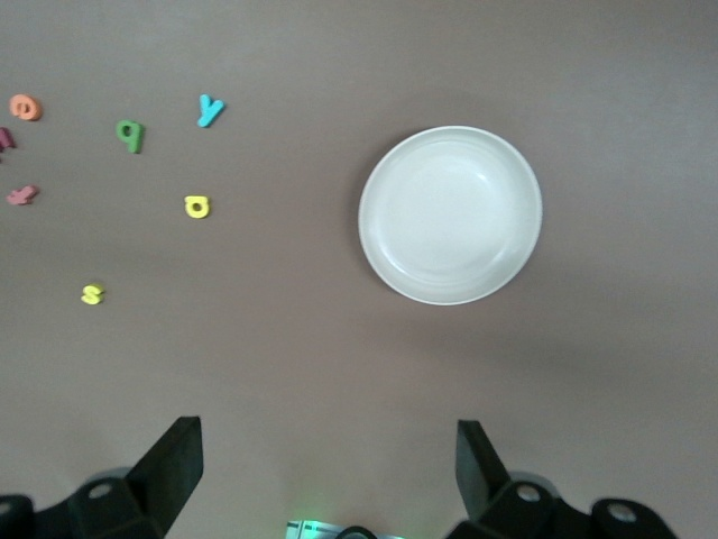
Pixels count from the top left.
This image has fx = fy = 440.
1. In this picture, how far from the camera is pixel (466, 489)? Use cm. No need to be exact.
13
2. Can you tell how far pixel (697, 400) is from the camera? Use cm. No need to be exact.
56
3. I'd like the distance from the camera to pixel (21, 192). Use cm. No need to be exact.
49
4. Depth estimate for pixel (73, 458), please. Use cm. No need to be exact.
62
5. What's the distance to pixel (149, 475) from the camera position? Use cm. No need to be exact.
11
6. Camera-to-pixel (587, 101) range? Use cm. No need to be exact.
46
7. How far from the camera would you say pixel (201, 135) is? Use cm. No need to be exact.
48
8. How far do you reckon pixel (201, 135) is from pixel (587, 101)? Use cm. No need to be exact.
42
